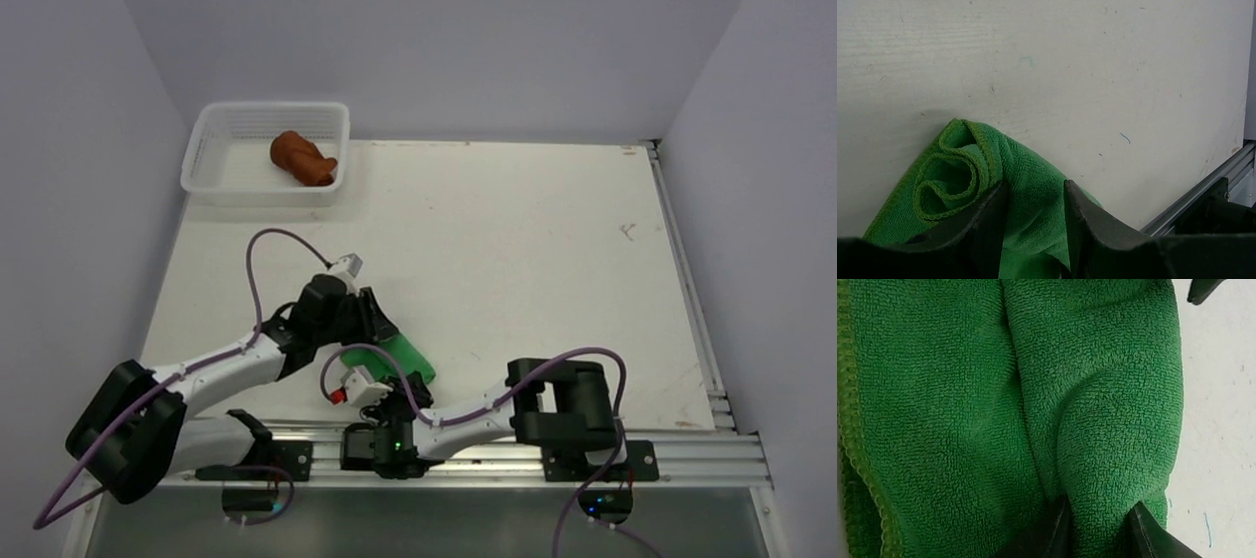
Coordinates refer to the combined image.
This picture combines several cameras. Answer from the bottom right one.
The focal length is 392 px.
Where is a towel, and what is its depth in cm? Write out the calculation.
Pixel: (917, 385)
Endpoints: (837, 404), (1183, 404)
Size in pixels = 1183 - 837 = 346 px
Physical size ~ 11.3 cm
Distance = focal length * physical size / size in pixels = 392 * 11.3 / 346 = 12.8 cm
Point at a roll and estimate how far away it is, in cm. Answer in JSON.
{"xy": [1105, 413], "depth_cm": 13.5}
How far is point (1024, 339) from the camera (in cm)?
14.3
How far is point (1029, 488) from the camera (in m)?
0.15
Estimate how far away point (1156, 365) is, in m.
0.14
